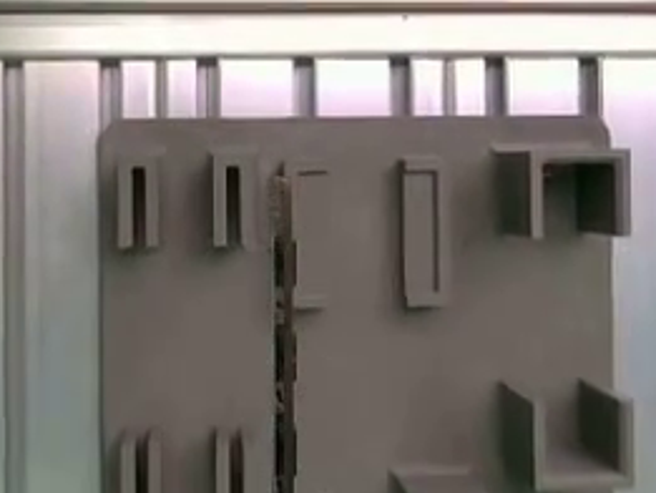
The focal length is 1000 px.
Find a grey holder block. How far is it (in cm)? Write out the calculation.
Pixel: (554, 451)
Edges: (501, 439), (632, 435)
Size in pixels = √((632 − 501)² + (439 − 435)²) = 131 px
Physical size ≈ 4.8 cm
Depth = focal length × physical size / size in pixels = 1000 × 4.8 / 131 = 36.6 cm
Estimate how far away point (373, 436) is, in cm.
40.1
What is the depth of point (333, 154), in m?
0.402
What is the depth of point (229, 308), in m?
0.400
